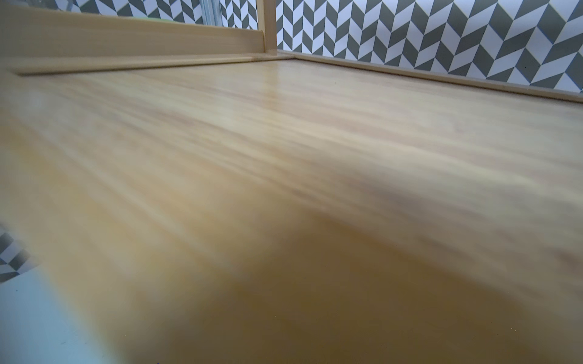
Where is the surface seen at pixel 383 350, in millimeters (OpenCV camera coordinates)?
(13, 25, 35)

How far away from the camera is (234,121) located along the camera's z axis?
66 millimetres

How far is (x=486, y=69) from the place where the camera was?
0.375 meters

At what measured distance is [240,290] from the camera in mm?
39

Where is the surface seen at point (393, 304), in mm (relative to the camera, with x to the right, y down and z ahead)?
(17, 20, 39)

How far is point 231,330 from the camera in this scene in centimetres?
3.5

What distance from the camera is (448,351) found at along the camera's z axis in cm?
3.4

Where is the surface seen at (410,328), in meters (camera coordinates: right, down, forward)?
(0.019, 0.024, 0.037)

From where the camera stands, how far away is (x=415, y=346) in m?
0.035

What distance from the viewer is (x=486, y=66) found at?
1.227 feet

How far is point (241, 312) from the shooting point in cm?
3.7

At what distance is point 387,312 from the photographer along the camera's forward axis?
0.038 metres
